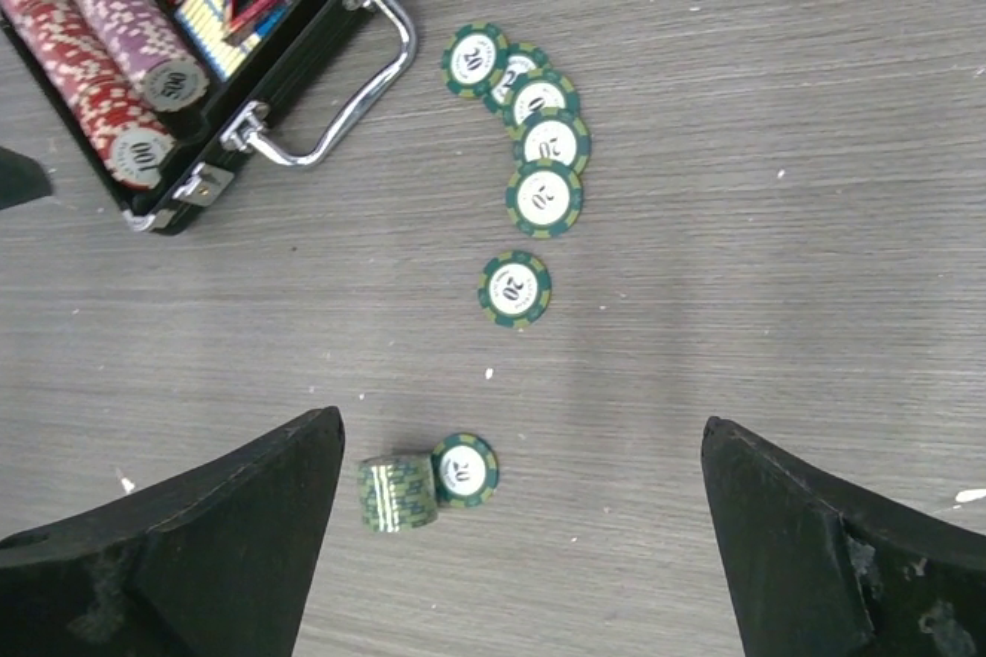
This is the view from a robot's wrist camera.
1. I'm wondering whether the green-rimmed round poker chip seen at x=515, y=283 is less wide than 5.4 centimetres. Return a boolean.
true
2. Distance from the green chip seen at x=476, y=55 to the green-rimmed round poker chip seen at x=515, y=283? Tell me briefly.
Just about 12.2 centimetres.
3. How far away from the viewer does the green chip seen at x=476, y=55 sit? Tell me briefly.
About 33.8 centimetres.
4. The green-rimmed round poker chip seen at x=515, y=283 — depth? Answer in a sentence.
I'd say 33.7 centimetres.
